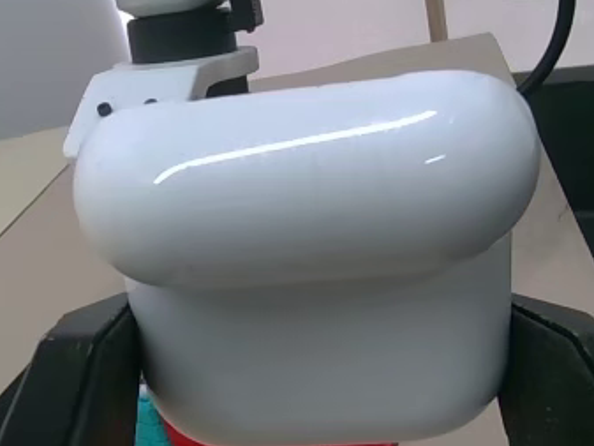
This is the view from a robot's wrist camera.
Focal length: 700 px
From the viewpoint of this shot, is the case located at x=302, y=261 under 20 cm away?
yes
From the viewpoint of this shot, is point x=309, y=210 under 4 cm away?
no
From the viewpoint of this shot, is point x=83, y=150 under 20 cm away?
yes
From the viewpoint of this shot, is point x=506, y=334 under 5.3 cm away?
no
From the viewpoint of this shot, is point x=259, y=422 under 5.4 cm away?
no
